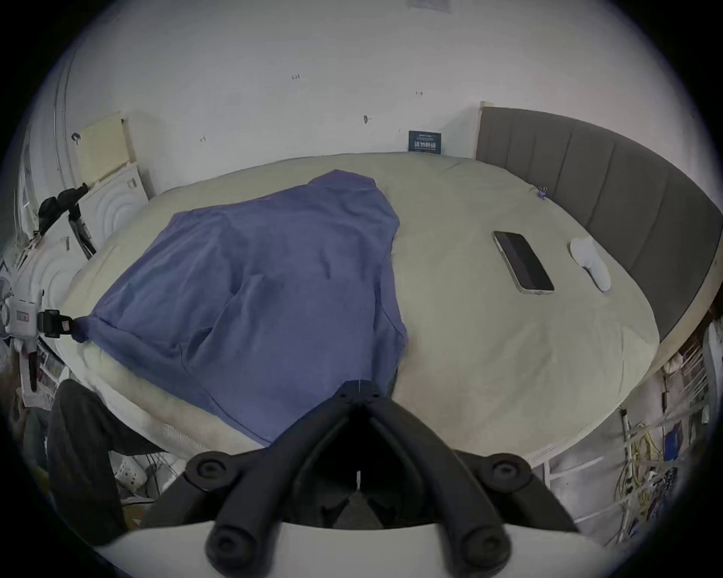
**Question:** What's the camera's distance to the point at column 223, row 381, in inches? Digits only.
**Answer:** 7

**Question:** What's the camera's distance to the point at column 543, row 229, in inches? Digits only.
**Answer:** 13

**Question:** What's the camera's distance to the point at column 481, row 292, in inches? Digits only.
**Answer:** 10

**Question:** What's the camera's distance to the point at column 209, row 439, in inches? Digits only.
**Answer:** 5

